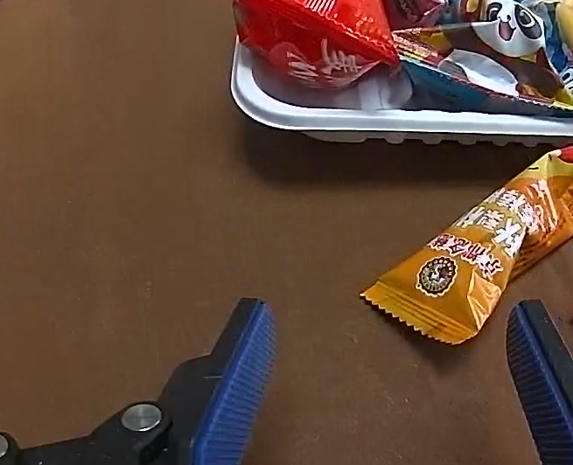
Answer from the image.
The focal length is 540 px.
point (71, 358) depth (millimeters):
170
nearer item, point (61, 104) vs point (80, 318):
point (80, 318)
point (173, 78)/point (56, 203) farther from lens:
point (173, 78)
distance camera to point (172, 254) (millimeters):
193
point (187, 307) z-depth (millimeters):
181
Distance (point (187, 307), point (80, 318)) (millimeters):
39
straight-line distance point (61, 104) to point (173, 78) (millimeters):
57
